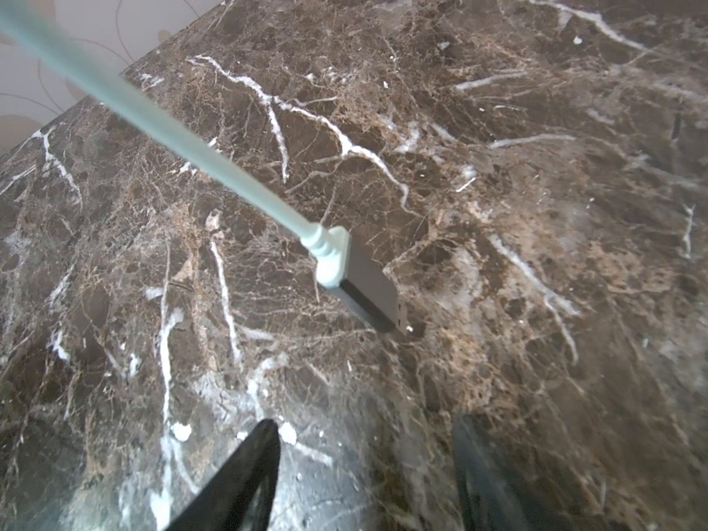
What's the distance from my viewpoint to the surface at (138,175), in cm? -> 25.8cm
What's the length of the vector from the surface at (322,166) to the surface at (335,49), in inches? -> 4.7in
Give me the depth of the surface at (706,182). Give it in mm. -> 124mm
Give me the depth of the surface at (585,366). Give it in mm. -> 112mm
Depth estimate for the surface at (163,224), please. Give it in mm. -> 222mm
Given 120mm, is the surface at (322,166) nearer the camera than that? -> no
